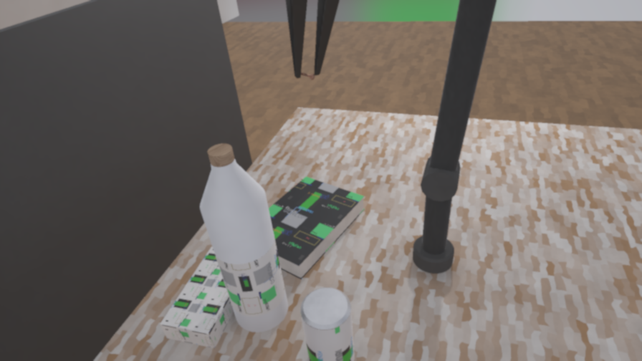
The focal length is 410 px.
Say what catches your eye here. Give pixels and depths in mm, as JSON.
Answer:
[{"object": "can", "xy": [327, 325], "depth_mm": 509}, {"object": "box", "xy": [200, 306], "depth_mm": 652}, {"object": "book", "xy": [311, 223], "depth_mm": 799}, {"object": "bottle", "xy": [243, 242], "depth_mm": 540}]

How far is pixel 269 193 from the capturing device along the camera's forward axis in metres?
0.949

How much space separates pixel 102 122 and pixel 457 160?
71.9 centimetres

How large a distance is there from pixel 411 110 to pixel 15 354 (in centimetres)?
251.3

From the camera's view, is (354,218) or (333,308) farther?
(354,218)

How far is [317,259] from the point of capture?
2.509 feet

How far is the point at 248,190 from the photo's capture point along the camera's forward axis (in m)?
0.525

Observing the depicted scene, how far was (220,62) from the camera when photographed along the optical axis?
1.259 meters

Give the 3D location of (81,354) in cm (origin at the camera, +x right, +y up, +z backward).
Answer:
(-51.6, -37.6, -88.3)

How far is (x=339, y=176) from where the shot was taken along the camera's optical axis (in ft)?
3.220

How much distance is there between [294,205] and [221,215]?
0.341m

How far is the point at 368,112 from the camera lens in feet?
4.080

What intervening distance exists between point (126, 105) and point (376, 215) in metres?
0.608

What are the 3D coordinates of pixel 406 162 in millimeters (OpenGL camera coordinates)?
(210, 45, -1007)

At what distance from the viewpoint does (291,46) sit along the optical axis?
1.520ft

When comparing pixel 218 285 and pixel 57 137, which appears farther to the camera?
pixel 57 137

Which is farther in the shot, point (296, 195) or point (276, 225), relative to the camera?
point (296, 195)

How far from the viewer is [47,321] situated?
0.797m
